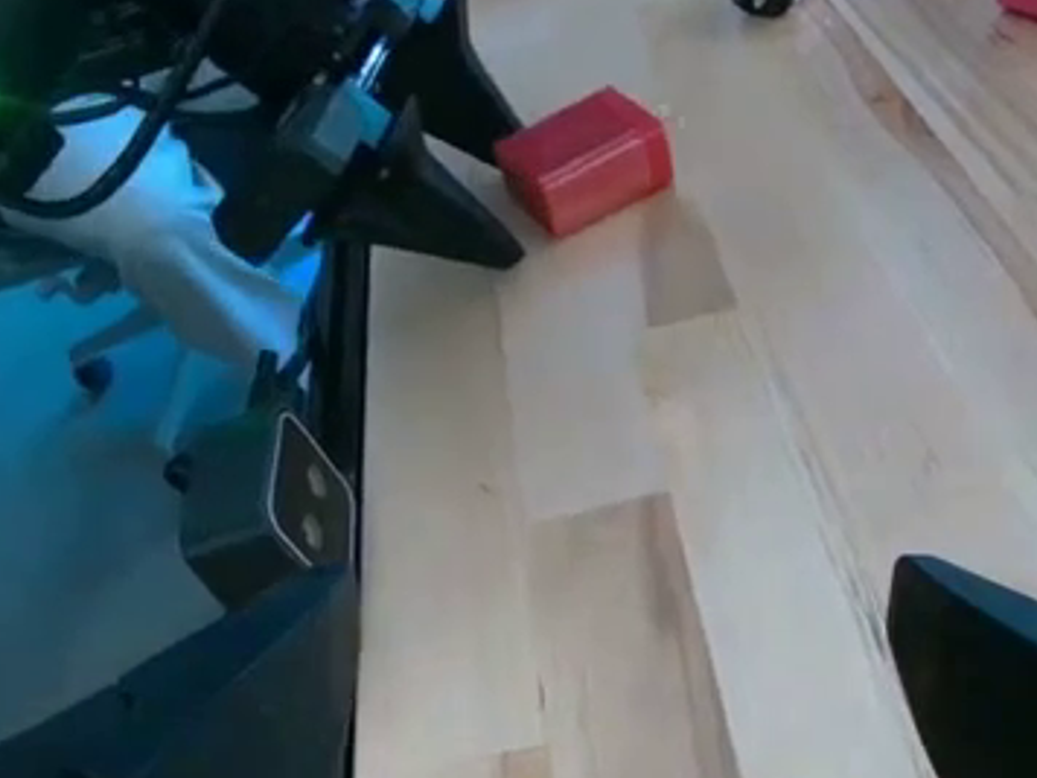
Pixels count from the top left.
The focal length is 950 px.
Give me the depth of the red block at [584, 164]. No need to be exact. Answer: About 36 cm from the camera.
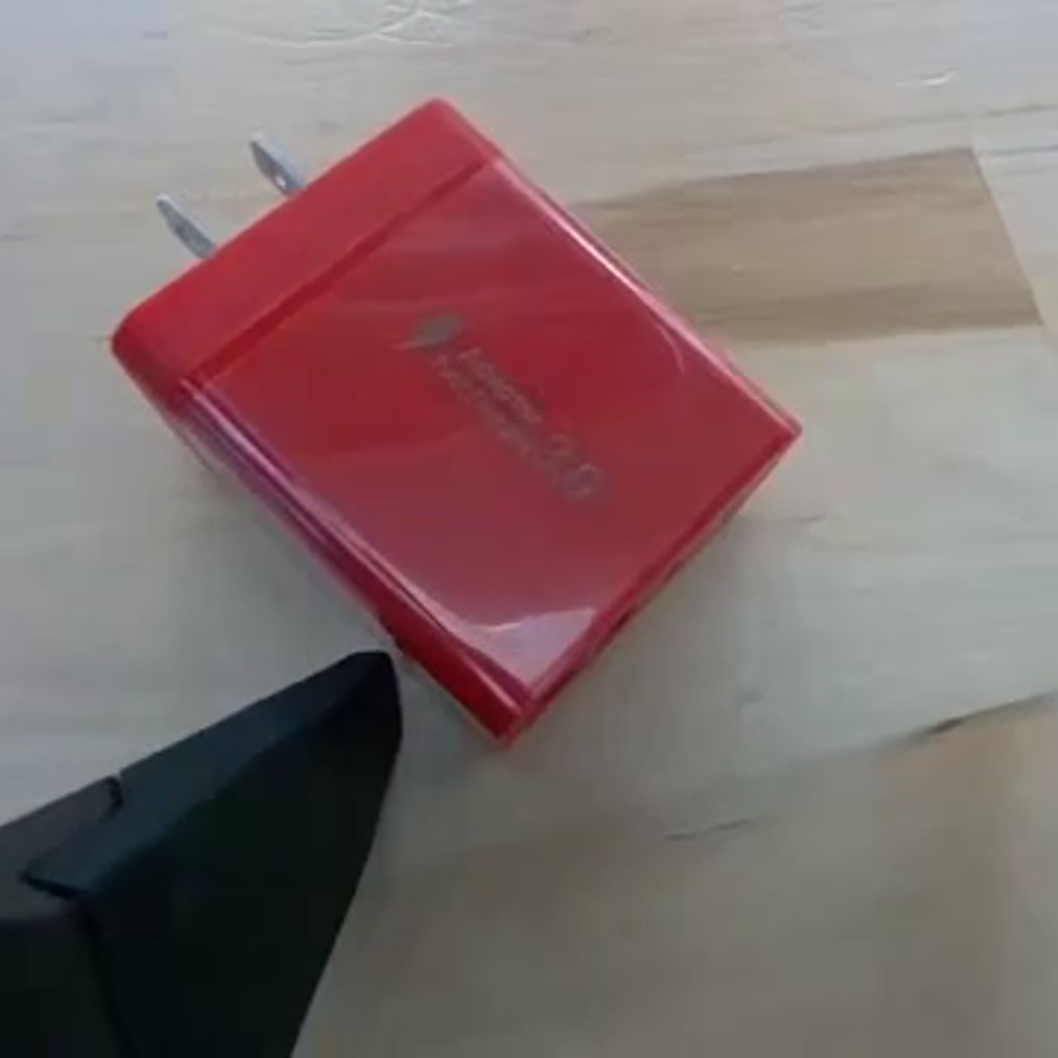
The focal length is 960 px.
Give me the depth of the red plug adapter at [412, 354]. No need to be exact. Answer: About 9 cm from the camera.
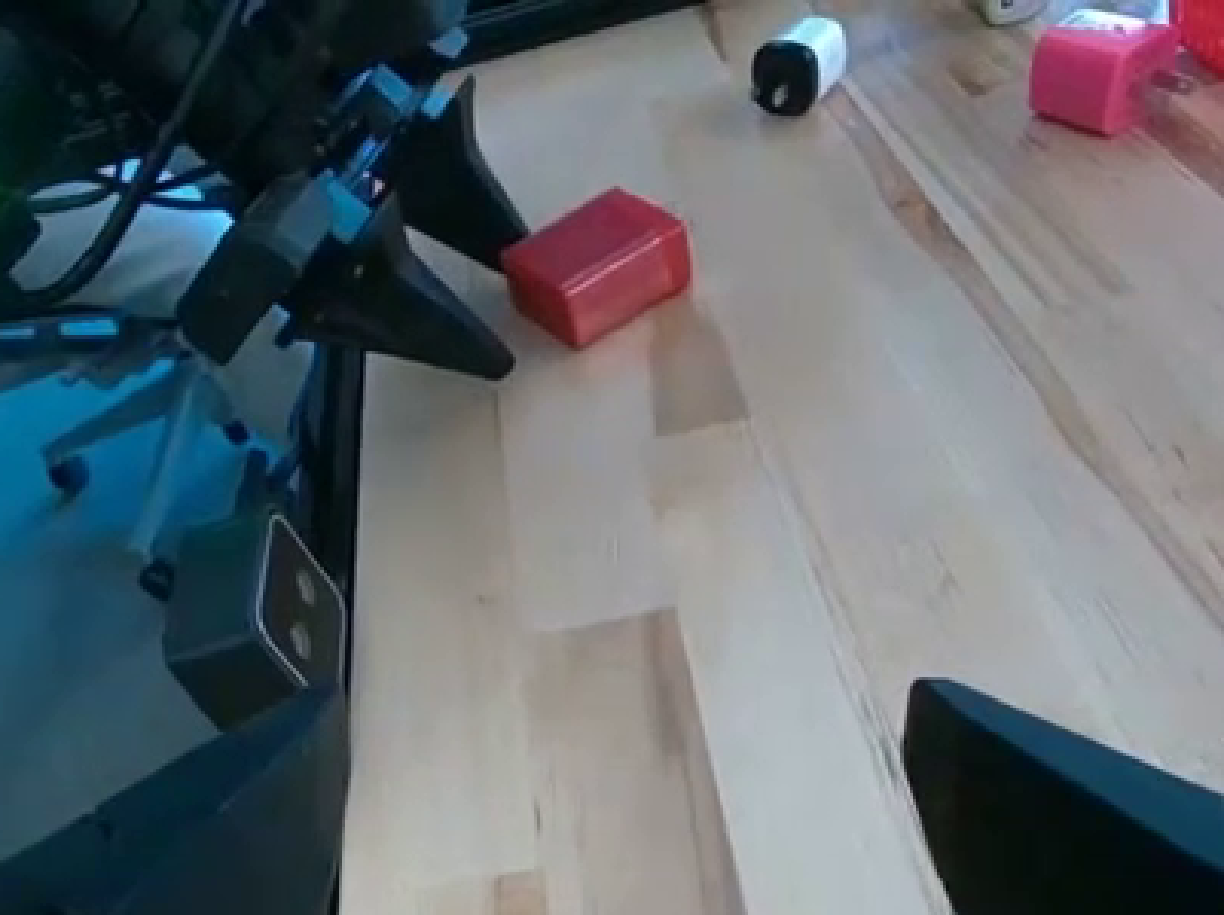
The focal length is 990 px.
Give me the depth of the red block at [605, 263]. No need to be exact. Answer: About 36 cm from the camera.
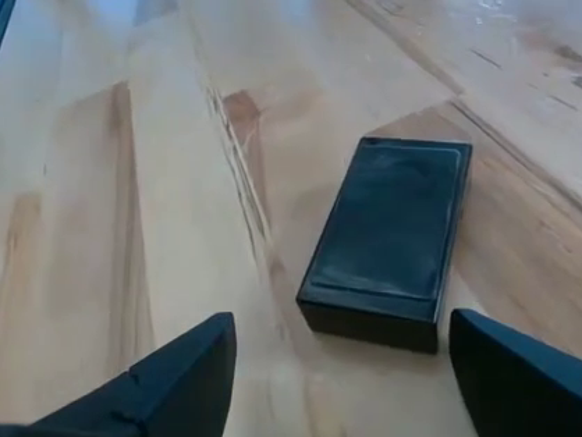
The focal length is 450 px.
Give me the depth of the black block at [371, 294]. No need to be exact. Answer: About 10 cm from the camera.
